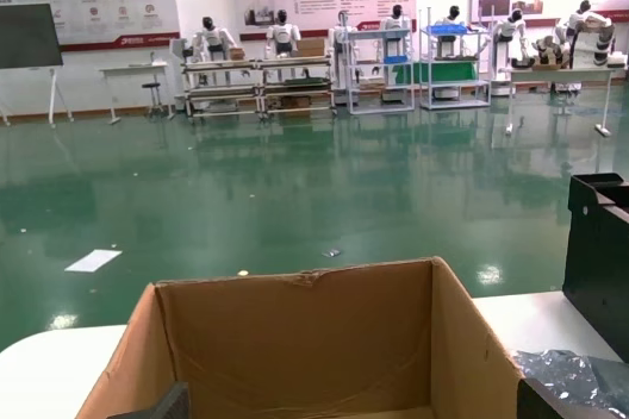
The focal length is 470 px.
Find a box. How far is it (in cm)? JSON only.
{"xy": [368, 371], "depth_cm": 42.8}
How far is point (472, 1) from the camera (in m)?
6.401
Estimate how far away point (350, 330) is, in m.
0.411
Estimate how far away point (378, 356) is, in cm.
42.4
